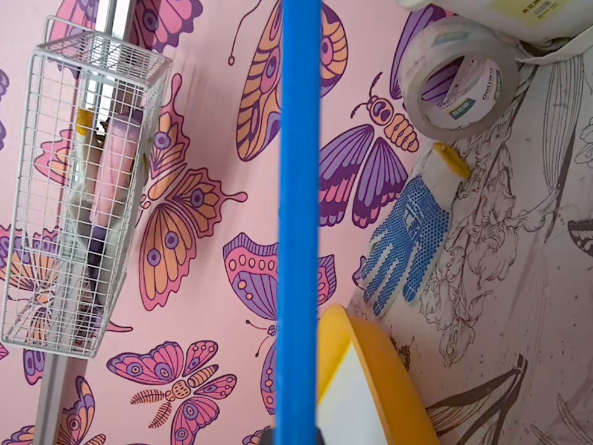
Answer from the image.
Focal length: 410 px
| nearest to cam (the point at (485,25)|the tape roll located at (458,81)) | The point at (485,25) |
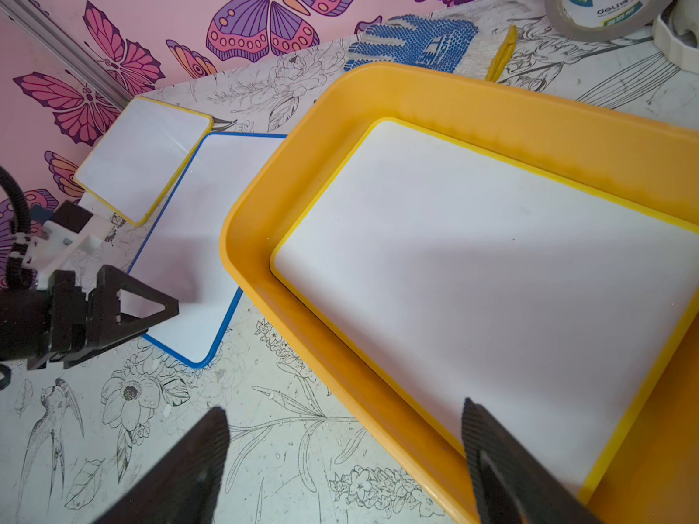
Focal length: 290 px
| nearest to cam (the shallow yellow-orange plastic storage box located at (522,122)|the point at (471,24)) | The shallow yellow-orange plastic storage box located at (522,122) |
